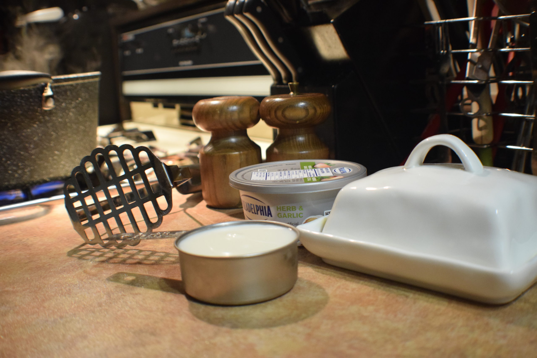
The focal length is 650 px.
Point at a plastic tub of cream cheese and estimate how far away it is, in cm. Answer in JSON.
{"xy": [292, 188], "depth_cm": 52.1}
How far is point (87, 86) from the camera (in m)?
0.840
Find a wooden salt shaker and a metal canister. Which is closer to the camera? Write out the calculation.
Wooden salt shaker: pixel (225, 145), depth ≈ 64.7 cm
Metal canister: pixel (239, 271), depth ≈ 43.8 cm
Comparison: 43.8 < 64.7
Closer: metal canister
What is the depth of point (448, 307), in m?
0.435
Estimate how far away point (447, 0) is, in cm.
64.6
